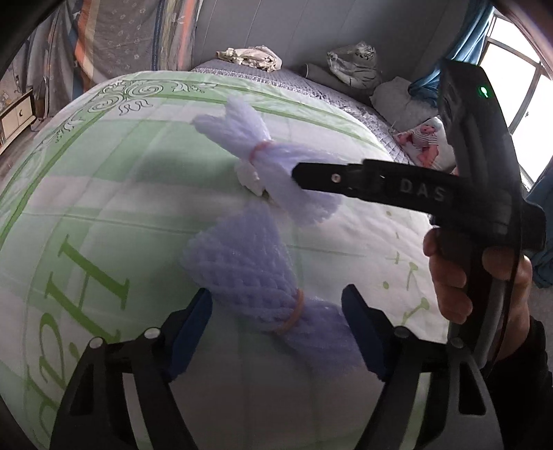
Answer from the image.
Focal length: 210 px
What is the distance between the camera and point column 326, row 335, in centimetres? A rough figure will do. 11
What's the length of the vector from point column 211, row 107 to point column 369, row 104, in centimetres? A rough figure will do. 201
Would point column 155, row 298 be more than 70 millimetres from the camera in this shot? yes
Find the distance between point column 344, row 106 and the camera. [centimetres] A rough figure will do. 116
